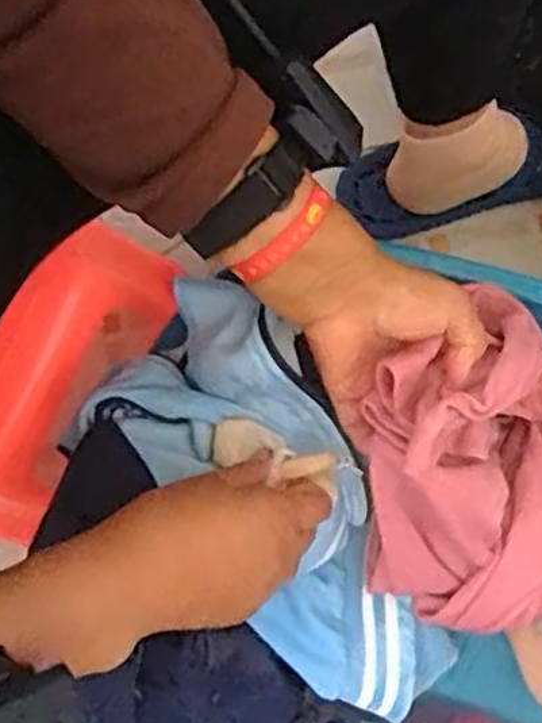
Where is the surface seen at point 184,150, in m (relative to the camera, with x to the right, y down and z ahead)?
(-0.038, -0.095, 0.380)

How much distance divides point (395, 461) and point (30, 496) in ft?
0.948

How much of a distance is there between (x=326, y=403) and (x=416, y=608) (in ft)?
0.536

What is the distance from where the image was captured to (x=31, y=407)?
0.564m

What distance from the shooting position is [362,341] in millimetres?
465

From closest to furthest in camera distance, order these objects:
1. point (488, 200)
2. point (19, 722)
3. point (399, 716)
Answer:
point (19, 722) → point (399, 716) → point (488, 200)

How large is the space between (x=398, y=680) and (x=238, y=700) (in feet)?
0.358

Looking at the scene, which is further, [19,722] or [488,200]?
[488,200]

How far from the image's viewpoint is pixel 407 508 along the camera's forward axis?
514 millimetres

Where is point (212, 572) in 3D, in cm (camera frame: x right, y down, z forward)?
(-2.8, 10.4, 42.8)

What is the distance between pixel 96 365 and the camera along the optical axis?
738mm

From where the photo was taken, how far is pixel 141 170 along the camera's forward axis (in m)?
0.394

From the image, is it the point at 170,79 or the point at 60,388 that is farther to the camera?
the point at 60,388

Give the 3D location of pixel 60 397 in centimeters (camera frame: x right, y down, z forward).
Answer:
(-14.3, 2.4, 59.4)

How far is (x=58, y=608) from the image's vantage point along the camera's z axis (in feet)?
1.280

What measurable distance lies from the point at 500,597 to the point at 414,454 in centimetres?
17.0

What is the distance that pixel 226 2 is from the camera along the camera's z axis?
0.397 meters

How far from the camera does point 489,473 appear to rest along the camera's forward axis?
510 millimetres

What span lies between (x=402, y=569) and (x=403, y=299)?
19.2cm

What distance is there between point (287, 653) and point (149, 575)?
0.165m

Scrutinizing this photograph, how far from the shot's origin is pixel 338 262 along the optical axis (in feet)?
1.439

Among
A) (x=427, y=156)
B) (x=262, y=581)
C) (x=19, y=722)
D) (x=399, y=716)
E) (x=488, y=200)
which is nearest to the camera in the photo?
(x=19, y=722)
